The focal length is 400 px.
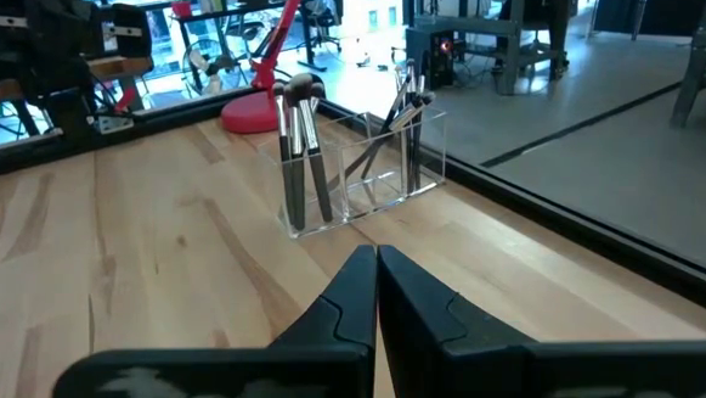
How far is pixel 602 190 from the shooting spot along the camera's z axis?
190.5 centimetres

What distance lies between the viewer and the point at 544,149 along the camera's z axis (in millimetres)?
2337

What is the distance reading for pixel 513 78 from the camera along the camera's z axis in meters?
3.168

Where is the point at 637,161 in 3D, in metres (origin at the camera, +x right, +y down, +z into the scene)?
(1.501, -0.199, 2.105)

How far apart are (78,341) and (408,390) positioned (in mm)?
306

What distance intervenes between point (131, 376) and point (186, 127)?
28.27 inches

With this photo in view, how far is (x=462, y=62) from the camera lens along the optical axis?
361.6cm

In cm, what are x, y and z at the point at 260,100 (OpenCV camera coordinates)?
(-16.0, -17.0, 68.1)

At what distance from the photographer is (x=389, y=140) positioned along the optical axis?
37.7 cm

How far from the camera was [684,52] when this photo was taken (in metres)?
3.707

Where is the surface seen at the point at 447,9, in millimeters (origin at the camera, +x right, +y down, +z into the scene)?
(872, -1747, 3644)

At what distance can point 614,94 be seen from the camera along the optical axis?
117.38 inches

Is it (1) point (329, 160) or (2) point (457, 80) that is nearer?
(1) point (329, 160)

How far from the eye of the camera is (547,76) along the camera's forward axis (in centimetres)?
353.3

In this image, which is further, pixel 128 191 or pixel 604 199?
pixel 604 199

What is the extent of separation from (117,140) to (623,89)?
3.540 metres

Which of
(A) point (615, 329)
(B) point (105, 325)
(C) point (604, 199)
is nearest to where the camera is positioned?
(A) point (615, 329)

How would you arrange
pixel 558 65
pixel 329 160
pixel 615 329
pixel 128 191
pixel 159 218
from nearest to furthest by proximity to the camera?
pixel 615 329 < pixel 329 160 < pixel 159 218 < pixel 128 191 < pixel 558 65

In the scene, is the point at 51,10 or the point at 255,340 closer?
the point at 255,340

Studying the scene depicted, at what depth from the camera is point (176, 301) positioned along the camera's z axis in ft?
1.031

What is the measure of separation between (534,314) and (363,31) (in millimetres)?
5180

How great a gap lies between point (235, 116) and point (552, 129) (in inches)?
96.42

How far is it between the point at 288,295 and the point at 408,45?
3632 millimetres
